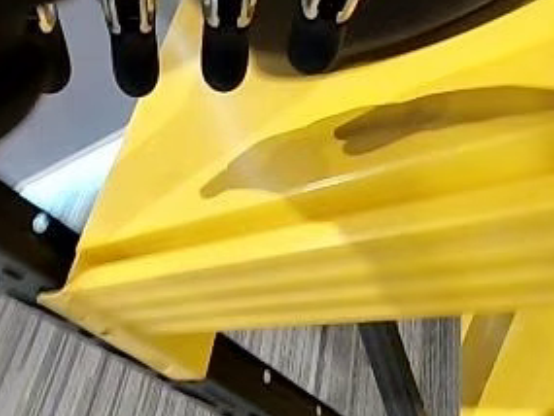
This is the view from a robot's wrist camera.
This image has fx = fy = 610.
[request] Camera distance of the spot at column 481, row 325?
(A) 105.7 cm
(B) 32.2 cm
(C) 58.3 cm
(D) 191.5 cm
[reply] C
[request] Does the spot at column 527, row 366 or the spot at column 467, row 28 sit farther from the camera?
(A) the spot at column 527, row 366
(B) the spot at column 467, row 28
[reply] A
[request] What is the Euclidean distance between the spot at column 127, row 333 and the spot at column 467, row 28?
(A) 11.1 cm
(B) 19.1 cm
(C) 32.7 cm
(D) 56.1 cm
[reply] B
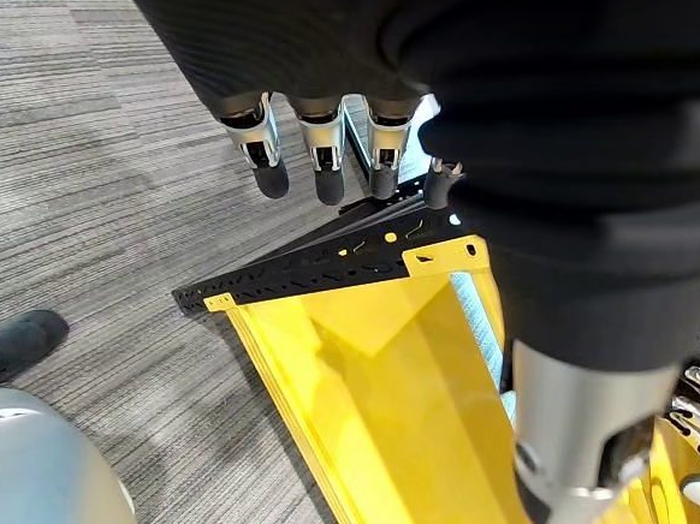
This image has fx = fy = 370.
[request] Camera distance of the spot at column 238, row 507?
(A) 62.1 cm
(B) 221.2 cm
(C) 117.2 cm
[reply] A
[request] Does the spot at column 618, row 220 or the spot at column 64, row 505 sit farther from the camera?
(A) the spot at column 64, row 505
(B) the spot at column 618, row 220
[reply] A
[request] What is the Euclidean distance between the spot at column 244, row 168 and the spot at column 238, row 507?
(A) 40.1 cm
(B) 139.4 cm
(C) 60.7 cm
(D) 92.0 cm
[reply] C
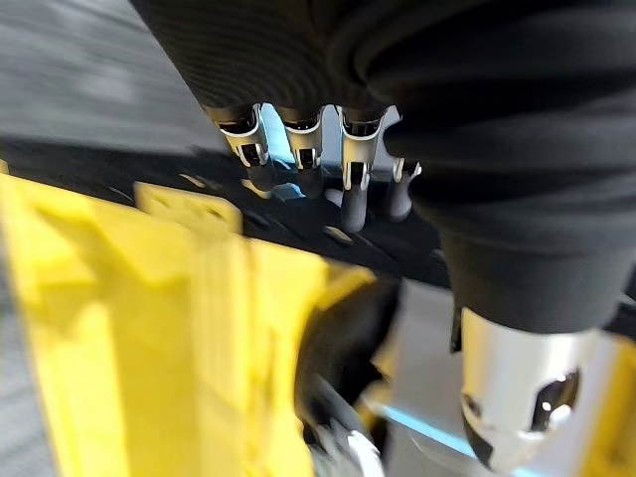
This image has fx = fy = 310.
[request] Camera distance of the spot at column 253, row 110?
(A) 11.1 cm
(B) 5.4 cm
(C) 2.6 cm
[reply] A
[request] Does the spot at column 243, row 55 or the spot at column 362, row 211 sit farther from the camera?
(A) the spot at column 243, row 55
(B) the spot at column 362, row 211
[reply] B
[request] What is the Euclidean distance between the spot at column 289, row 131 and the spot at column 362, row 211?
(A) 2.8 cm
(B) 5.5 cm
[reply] B
